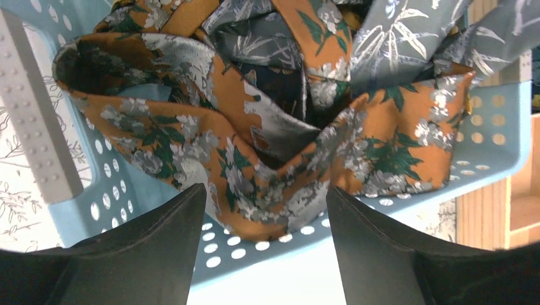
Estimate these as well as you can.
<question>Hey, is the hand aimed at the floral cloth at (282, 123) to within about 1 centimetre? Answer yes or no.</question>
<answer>no</answer>
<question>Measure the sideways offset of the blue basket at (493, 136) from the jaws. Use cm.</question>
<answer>18.0 centimetres right, roughly.</answer>
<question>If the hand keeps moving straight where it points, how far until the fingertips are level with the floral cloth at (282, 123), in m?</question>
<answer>Close to 0.023 metres.</answer>
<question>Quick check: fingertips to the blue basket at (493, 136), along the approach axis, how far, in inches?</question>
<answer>Still 2.7 inches.</answer>
